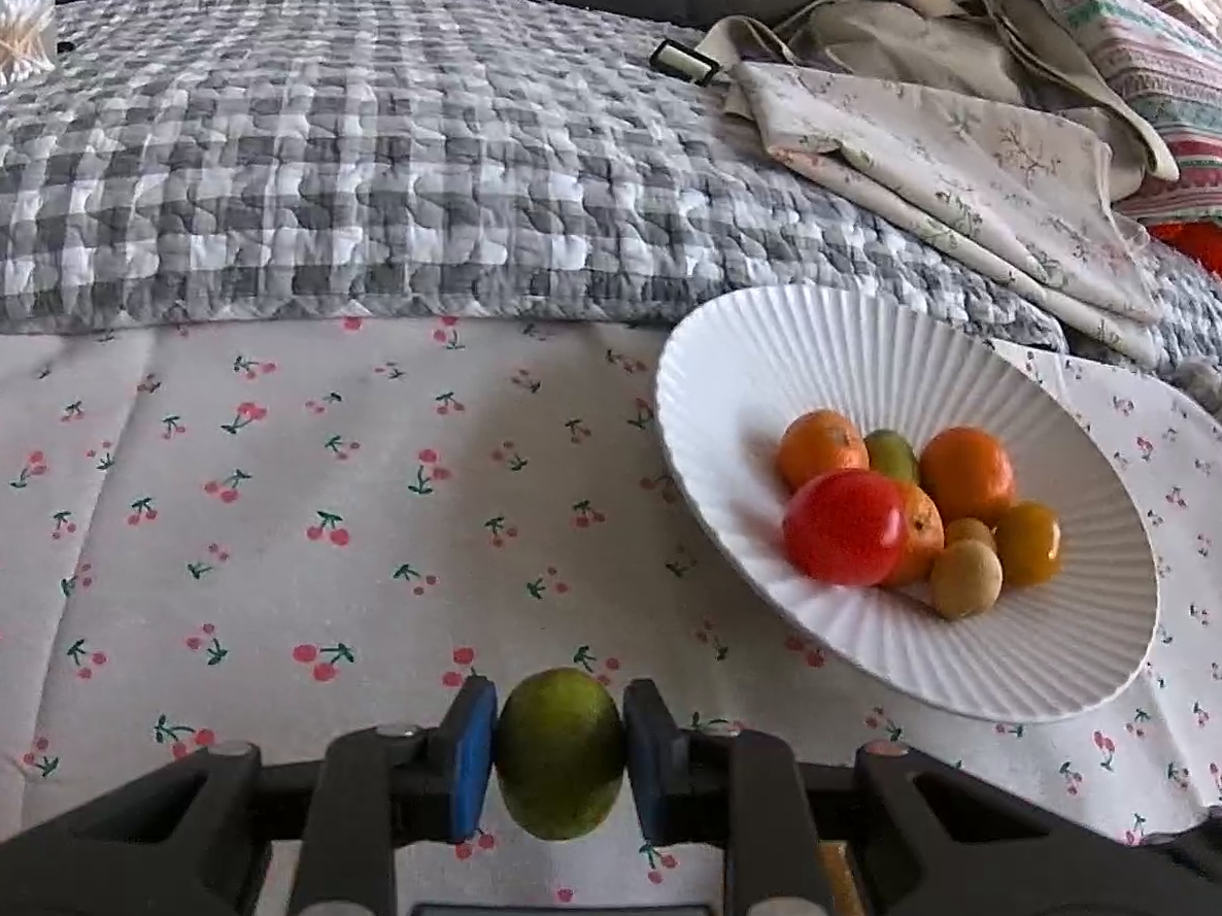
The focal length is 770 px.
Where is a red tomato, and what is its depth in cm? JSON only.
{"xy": [842, 522], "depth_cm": 21.6}
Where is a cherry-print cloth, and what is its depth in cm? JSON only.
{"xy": [35, 569], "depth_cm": 21.1}
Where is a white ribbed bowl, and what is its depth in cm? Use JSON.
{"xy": [751, 360], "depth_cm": 29.5}
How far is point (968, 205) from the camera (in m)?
0.374
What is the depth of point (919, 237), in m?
0.378
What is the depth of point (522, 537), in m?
0.252
